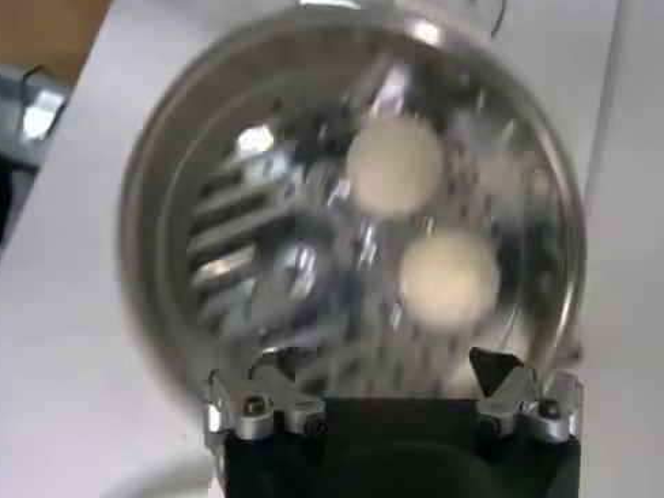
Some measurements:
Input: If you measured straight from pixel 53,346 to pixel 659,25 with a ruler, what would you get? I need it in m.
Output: ~0.841 m
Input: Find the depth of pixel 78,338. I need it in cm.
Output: ~44.6 cm
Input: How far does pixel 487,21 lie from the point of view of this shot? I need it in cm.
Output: ~56.0 cm
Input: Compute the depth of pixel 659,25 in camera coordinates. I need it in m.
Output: ~0.586 m
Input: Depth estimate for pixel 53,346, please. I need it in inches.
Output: ~17.4 in
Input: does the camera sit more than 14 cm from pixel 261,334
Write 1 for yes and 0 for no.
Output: 1
